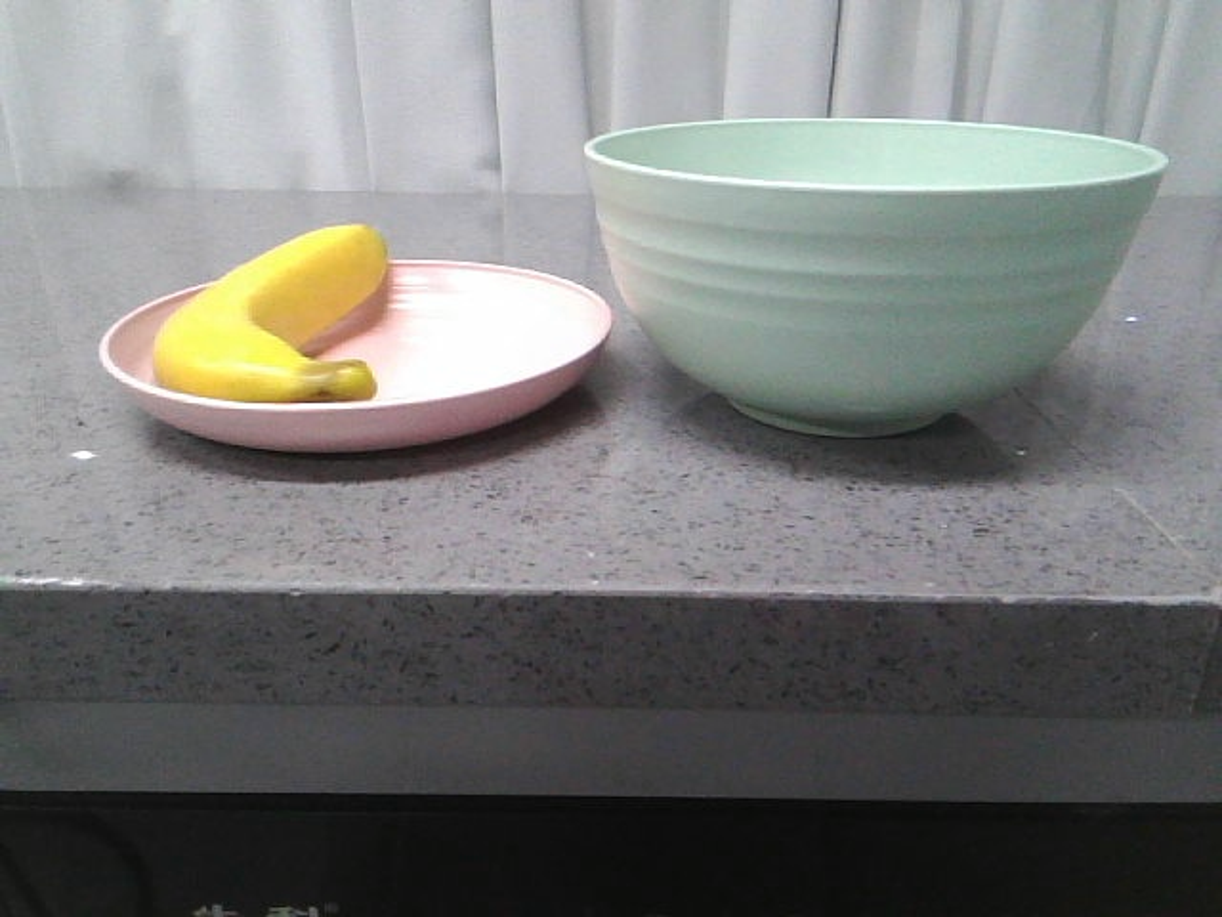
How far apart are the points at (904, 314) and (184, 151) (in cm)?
76.8
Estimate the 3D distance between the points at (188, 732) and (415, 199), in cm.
63.4
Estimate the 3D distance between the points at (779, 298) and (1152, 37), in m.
0.74
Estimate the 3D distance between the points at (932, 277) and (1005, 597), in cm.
9.0
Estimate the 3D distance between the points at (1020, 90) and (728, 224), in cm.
64.6
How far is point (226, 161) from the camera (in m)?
0.84
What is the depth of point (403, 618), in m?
0.26
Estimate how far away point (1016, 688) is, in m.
0.26
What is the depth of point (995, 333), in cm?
28.1
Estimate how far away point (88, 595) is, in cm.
25.6
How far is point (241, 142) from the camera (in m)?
0.83
